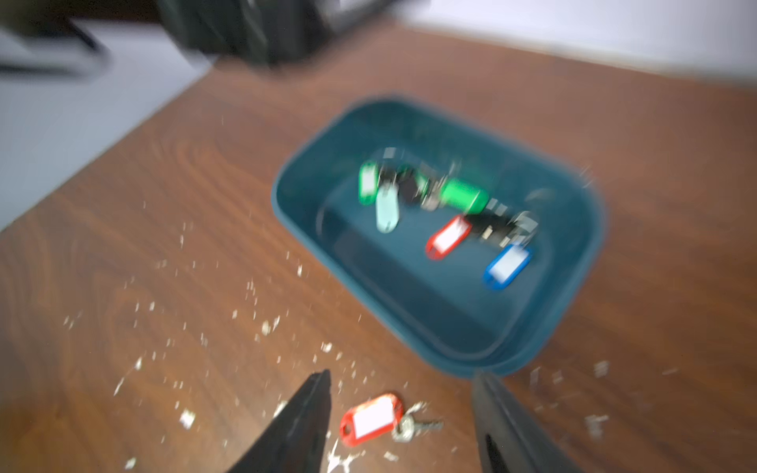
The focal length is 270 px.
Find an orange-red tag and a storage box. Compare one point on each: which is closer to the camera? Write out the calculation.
Orange-red tag: pixel (371, 418), depth ≈ 19.6 cm
Storage box: pixel (430, 324), depth ≈ 22.6 cm
Depths: 19.6 < 22.6
Answer: orange-red tag
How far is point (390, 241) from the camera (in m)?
0.272
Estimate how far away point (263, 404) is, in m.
0.220
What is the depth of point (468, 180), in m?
0.272
